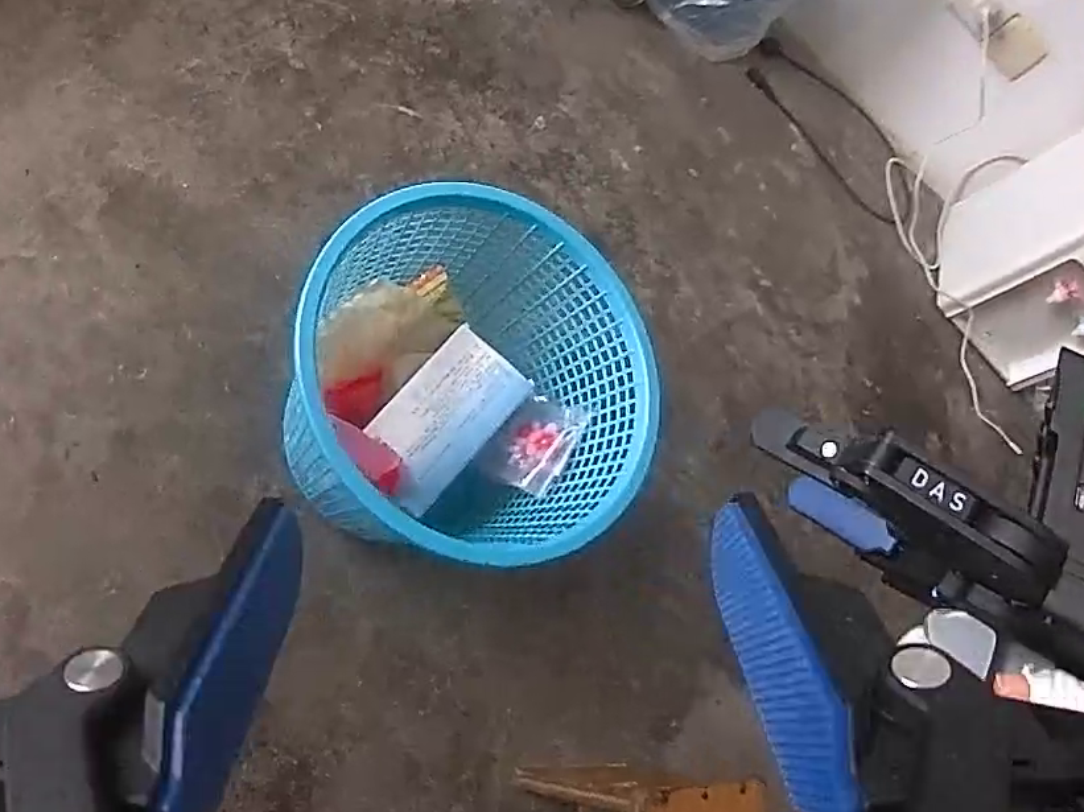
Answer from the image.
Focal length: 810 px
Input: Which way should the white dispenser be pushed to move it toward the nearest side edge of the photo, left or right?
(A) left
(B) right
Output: B
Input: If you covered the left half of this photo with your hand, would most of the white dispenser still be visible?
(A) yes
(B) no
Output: A
